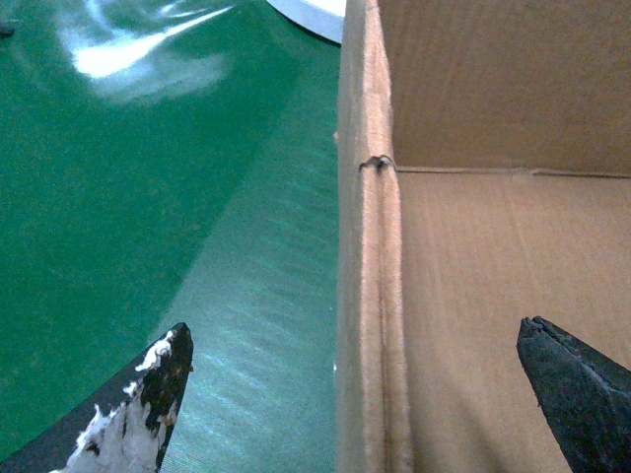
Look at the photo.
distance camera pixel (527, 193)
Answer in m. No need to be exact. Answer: 0.33 m.
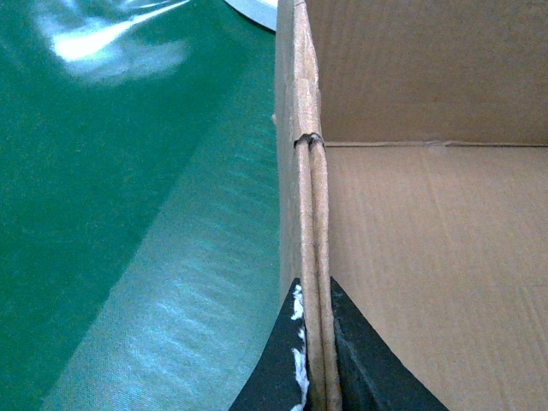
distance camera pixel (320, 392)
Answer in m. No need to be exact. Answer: 0.07 m.
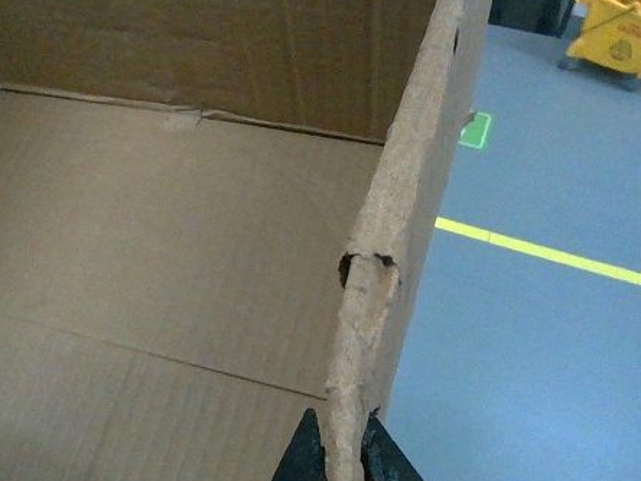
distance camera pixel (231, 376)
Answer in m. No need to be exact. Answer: 0.26 m.
